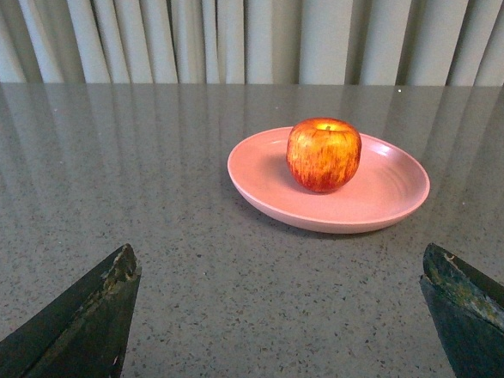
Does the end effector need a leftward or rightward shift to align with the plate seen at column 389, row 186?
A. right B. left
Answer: A. right
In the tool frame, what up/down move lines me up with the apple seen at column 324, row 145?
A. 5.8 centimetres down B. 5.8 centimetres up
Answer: A. 5.8 centimetres down
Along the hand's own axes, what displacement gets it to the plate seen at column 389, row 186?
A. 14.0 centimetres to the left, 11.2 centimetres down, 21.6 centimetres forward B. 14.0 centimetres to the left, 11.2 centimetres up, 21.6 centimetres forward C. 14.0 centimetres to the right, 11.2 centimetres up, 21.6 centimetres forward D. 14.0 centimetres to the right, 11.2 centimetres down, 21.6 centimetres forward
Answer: D. 14.0 centimetres to the right, 11.2 centimetres down, 21.6 centimetres forward
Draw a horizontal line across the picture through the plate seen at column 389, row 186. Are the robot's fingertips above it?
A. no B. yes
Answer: A. no
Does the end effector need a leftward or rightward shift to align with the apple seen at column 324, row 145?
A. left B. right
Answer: B. right
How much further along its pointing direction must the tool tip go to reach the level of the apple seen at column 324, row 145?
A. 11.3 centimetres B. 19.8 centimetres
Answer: B. 19.8 centimetres
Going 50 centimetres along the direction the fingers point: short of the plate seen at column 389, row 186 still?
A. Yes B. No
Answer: B. No
